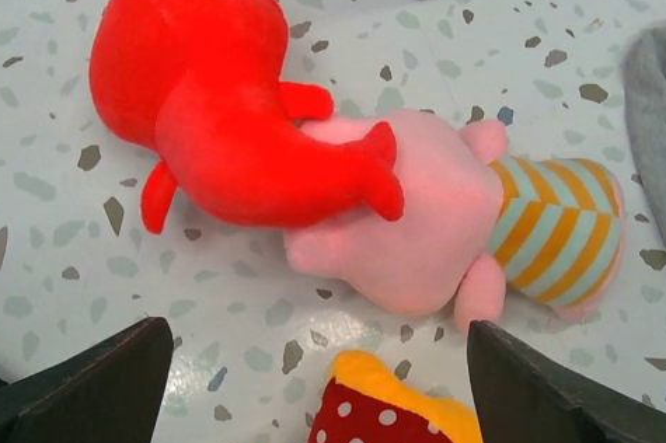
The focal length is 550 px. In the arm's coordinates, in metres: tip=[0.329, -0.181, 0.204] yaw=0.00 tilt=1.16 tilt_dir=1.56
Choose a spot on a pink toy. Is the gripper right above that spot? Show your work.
Pink toy: at (494, 217)
Spot straight below the gripper: (321, 382)
Error right in the picture ≈ 0.090 m
Error up in the picture ≈ 0.079 m
Picture right, in the arm's axes = (cos(yaw), sin(yaw)) = (cos(0.00), sin(0.00)) = (1.000, 0.000)
Picture up, in the arm's axes = (-sin(yaw), cos(yaw)) = (0.000, 1.000)
Move = error right × picture right + error up × picture up = 0.090 × (1.000, 0.000) + 0.079 × (0.000, 1.000) = (0.090, 0.079) m
Target = tip + move = (0.329, -0.181) + (0.090, 0.079) = (0.419, -0.102) m
Length of the move = √(0.090² + 0.079²) = 0.120 m
Lined up (within 0.02 m)? 0.120 ≥ 0.02, so no
